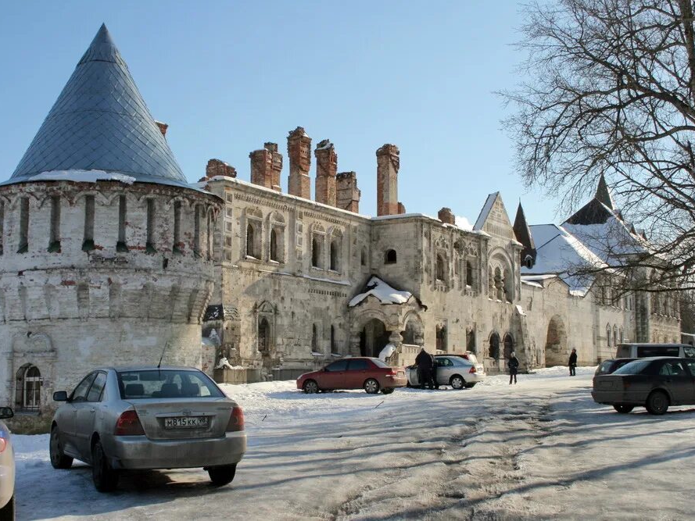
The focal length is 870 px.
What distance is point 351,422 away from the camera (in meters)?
18.7

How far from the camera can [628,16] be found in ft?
67.0

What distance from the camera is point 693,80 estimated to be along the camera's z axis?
21.2m

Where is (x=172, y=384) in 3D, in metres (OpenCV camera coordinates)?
(-2.16, 1.53, 10.65)

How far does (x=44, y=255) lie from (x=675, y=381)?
53.8 feet

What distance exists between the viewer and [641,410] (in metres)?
21.1

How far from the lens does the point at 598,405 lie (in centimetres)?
2299

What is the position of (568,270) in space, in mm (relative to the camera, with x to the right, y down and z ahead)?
(6085, 280, 23889)

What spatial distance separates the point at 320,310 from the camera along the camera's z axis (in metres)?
39.4

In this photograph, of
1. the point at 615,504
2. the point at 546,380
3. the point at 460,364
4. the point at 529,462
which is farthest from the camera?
the point at 546,380

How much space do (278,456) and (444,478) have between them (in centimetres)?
353

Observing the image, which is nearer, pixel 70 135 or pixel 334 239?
pixel 70 135

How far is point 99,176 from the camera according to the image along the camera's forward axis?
920 inches

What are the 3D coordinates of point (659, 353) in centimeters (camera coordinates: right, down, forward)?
(1020, 304, 2844)

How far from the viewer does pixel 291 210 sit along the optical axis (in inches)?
1509

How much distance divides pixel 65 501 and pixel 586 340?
2245 inches

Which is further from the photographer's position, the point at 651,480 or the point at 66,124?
the point at 66,124

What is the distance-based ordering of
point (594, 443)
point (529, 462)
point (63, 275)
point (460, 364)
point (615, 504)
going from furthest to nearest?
point (460, 364) > point (63, 275) > point (594, 443) > point (529, 462) > point (615, 504)

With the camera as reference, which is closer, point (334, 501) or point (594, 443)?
point (334, 501)

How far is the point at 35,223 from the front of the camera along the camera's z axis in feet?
77.3

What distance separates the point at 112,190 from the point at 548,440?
14.2 meters

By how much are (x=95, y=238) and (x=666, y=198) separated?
15.0m

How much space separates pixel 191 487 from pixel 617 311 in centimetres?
6113
